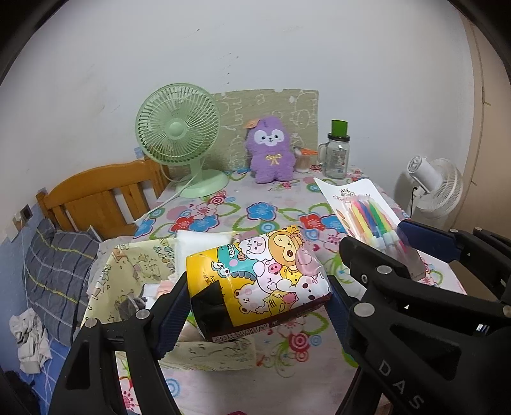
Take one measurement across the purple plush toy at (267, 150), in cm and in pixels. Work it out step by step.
True size ≈ 12.1 cm
Endpoints: (251, 154), (290, 146)
Apparent size = √((290 − 251)² + (154 − 146)²) = 40 px
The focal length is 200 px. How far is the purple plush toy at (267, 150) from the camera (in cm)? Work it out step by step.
Depth = focal length × true size ÷ apparent size = 200 × 12.1 ÷ 40 = 60.5 cm
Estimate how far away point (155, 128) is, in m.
0.38
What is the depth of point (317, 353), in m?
0.20
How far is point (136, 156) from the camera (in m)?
0.62
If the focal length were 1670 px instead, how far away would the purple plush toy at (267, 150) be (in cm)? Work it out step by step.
Depth = focal length × true size ÷ apparent size = 1670 × 12.1 ÷ 40 = 505.2 cm
